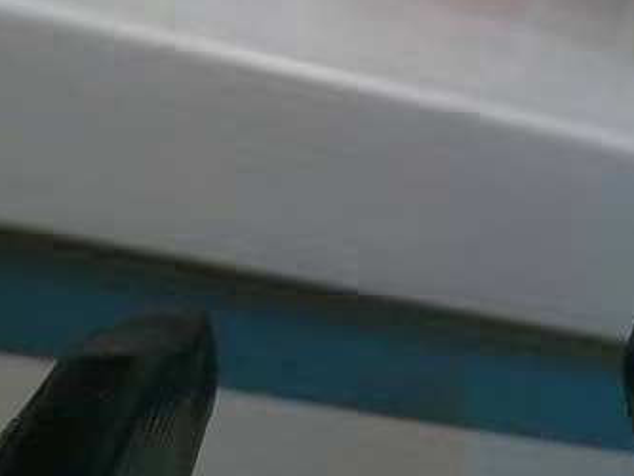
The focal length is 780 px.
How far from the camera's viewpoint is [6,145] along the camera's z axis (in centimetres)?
10.7

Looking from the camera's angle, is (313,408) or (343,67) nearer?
(343,67)

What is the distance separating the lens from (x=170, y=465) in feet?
0.276

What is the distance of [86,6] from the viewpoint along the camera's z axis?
10.4 centimetres

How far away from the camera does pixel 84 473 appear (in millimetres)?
65

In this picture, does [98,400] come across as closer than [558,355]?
Yes

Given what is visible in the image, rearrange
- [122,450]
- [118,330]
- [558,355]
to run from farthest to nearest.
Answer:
[558,355] > [118,330] > [122,450]

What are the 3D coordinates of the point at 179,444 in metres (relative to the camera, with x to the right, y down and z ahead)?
(-0.016, 0.024, 0.088)

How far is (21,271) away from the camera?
134 millimetres

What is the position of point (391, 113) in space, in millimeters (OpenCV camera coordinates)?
(10, -17, 106)

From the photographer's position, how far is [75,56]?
102mm

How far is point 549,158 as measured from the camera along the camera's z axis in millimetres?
109

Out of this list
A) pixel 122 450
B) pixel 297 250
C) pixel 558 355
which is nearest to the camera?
pixel 122 450

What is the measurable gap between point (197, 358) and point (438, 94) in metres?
0.049

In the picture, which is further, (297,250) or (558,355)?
(558,355)

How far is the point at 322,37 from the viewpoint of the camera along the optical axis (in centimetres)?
11.9

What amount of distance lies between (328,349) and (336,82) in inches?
2.24

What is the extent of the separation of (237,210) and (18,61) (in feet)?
0.113

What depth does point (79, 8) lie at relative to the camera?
0.102m

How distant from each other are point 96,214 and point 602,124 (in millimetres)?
75

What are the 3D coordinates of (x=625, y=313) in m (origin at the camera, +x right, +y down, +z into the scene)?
(0.050, 0.012, 0.121)

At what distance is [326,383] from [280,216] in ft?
0.158

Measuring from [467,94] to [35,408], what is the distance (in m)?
0.071
